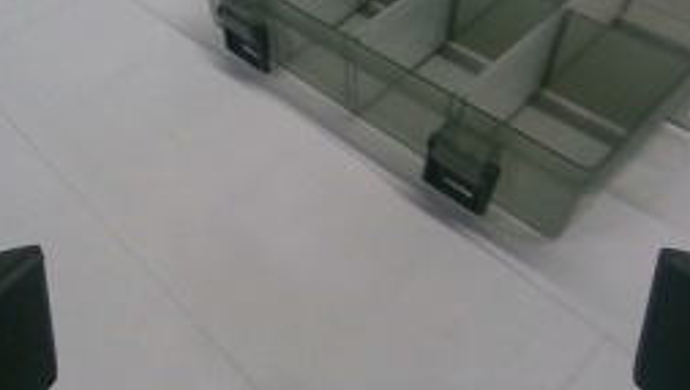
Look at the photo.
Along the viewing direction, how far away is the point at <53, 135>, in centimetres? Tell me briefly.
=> The point at <53, 135> lies at roughly 25.6 centimetres from the camera.
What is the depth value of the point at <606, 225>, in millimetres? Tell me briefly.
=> From where the picture was taken, the point at <606, 225> is about 221 millimetres away.
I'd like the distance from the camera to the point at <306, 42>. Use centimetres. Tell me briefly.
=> The estimated depth of the point at <306, 42> from the camera is 24.3 centimetres.
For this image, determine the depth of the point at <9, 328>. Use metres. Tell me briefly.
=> Measured from the camera, the point at <9, 328> is 0.072 metres away.
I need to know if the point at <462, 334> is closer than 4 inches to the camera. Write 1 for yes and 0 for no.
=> 0
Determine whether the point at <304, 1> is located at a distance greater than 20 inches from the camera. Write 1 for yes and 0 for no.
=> 0
